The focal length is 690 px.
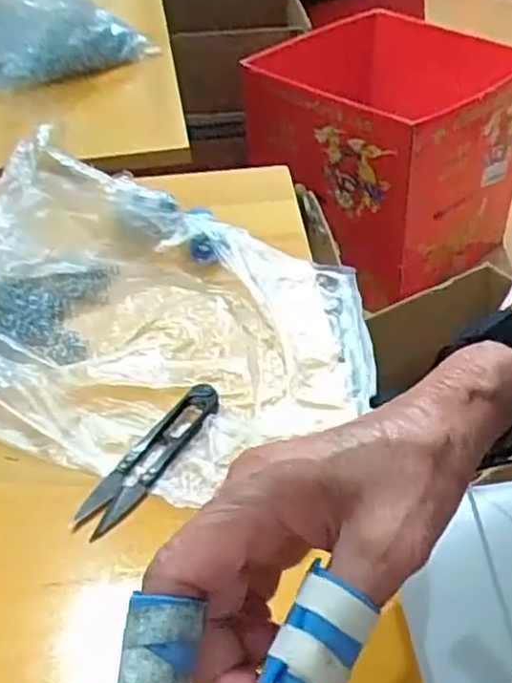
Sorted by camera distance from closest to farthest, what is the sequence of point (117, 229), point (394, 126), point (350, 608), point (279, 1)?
1. point (350, 608)
2. point (117, 229)
3. point (394, 126)
4. point (279, 1)

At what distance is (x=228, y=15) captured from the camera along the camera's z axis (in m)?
1.341

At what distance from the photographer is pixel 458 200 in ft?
3.851

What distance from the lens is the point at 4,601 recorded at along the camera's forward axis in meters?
0.312

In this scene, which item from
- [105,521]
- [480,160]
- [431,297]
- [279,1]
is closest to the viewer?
[105,521]

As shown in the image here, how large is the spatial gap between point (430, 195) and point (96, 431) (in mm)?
878

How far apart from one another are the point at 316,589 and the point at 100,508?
169 millimetres

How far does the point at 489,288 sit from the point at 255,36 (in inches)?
24.66

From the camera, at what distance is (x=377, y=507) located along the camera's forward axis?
206 millimetres

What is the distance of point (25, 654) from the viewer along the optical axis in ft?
0.962

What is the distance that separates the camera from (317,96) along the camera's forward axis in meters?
1.044

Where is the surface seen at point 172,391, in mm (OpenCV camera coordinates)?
(-47, 29, 396)

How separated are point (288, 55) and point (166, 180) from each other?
29.39 inches

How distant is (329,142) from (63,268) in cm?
69.9

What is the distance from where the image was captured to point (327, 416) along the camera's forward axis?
0.379 m

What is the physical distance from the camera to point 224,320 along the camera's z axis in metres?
0.450

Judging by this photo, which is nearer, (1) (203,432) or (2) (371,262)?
(1) (203,432)

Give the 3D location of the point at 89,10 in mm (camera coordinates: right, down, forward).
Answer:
(-164, -329, 735)

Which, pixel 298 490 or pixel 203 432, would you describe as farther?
pixel 203 432

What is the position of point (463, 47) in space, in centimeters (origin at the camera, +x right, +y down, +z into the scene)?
(35.8, -50.3, 120.7)

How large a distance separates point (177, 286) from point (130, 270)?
0.037 m

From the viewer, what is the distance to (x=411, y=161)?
1.059 m

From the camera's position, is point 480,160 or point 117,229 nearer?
point 117,229
